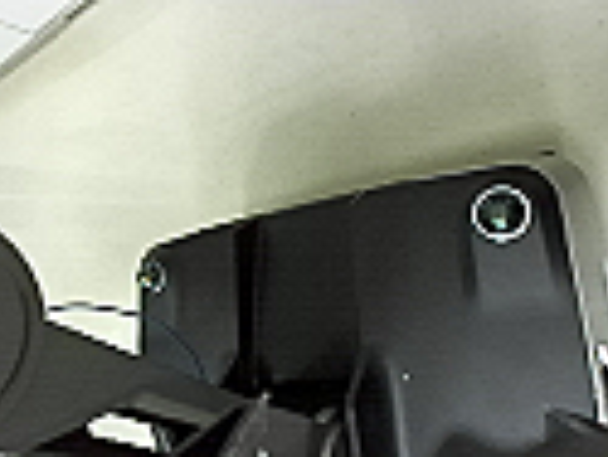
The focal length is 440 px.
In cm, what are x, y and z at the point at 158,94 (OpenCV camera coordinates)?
(-36.7, -34.0, 114.0)

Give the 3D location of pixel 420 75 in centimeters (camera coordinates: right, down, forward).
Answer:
(20.3, -26.7, 75.1)

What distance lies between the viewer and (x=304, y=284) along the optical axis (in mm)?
599

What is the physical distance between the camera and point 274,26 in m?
0.928

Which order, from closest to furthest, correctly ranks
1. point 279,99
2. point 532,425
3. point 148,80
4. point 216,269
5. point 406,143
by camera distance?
point 532,425 < point 216,269 < point 406,143 < point 279,99 < point 148,80

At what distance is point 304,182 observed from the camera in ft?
2.907

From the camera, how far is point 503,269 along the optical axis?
1.342ft

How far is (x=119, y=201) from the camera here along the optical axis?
1.234 meters

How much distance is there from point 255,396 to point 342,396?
142 mm

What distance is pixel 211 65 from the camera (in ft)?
3.382

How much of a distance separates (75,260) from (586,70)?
136.9 cm

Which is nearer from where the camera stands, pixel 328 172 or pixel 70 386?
pixel 70 386

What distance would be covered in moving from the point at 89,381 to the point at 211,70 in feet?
2.907

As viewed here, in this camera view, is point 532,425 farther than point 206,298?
No

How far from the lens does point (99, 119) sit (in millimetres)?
1287

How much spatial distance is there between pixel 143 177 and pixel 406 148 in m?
0.723

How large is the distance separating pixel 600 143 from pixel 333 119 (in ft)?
1.485

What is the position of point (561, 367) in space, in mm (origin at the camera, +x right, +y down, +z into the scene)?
(231, 124, 377)

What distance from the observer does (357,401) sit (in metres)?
0.449

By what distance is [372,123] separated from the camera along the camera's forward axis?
2.633ft

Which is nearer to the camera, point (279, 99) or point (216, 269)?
point (216, 269)

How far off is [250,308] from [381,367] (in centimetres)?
22.7

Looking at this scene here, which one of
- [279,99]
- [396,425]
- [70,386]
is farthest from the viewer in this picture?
[279,99]
